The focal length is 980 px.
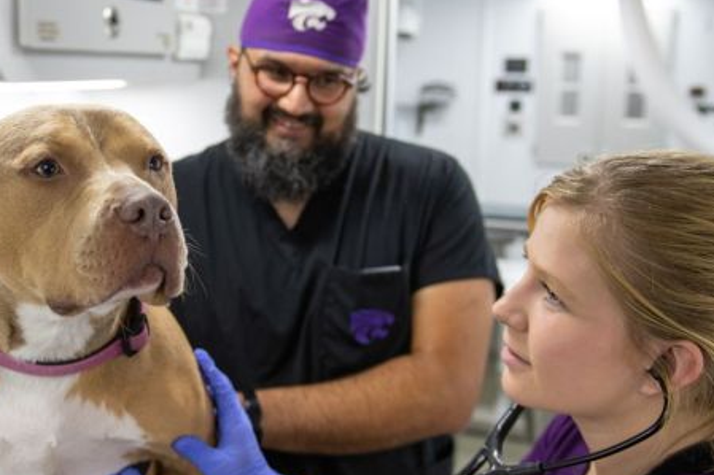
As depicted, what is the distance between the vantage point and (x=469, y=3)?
669 cm

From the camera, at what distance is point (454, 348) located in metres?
1.63

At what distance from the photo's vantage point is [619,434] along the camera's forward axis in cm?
101

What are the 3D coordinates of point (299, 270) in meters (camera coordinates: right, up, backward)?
(-0.10, -0.06, -1.67)

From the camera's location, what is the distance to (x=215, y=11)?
2.67 m

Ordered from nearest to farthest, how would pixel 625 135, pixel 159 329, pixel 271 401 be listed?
pixel 159 329 → pixel 271 401 → pixel 625 135

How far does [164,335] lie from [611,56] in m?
5.53

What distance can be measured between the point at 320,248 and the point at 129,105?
4.10 feet

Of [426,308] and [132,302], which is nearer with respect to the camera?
[132,302]

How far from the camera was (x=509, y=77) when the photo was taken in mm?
6739

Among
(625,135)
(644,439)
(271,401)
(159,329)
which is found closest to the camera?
(644,439)

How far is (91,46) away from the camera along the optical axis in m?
2.06

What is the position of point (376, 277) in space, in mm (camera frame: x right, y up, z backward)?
(30, -66, -1635)

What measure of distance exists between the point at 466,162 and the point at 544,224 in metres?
5.91

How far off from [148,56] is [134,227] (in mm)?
1600

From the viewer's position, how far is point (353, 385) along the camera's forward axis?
5.14 ft

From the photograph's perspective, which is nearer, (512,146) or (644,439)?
(644,439)

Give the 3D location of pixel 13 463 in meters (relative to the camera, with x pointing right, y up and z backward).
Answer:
(-0.39, -0.26, -1.08)

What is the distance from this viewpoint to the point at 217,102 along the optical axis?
2.73 meters

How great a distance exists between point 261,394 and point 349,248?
1.03 feet

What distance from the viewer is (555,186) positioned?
3.39 feet

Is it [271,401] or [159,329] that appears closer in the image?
[159,329]

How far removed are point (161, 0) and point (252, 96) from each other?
0.87 metres
